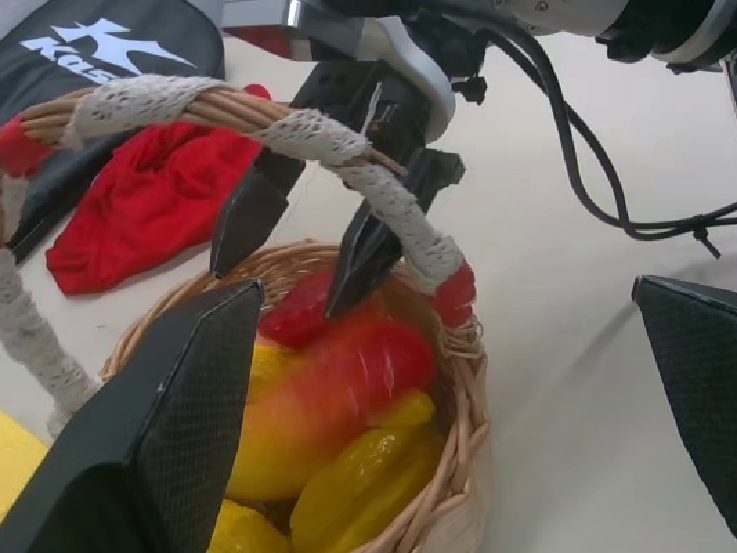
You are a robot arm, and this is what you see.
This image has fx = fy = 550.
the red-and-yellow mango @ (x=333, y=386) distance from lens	251 mm
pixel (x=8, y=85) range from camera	615 mm
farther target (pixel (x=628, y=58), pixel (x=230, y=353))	pixel (x=628, y=58)
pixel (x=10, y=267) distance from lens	201 mm
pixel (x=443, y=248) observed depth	200 mm
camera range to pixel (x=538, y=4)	237 mm
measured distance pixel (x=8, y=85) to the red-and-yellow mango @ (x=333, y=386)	597 mm
